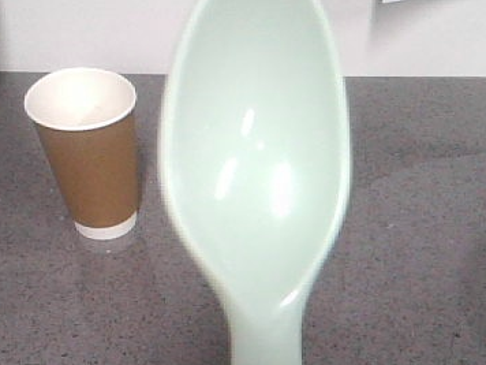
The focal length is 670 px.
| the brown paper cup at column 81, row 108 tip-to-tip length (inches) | 5.7 |
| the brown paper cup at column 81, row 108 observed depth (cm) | 58.7 |
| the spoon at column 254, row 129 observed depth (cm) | 14.9 |
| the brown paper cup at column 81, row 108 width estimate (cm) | 7.1 |
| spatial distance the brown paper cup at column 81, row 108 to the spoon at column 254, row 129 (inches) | 18.8 |
